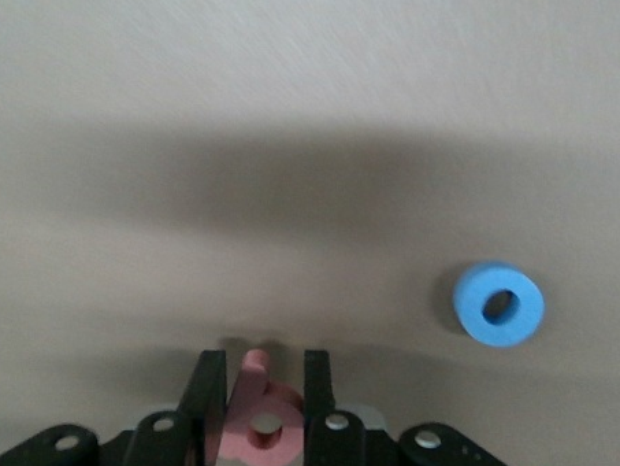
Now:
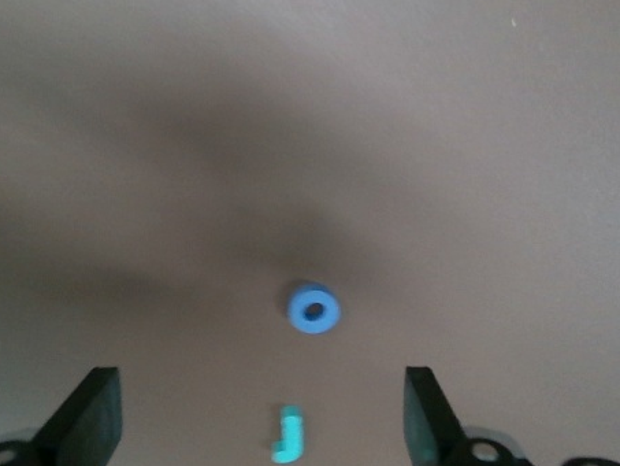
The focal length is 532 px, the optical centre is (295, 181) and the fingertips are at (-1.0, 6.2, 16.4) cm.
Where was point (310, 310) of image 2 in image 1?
[493, 307]
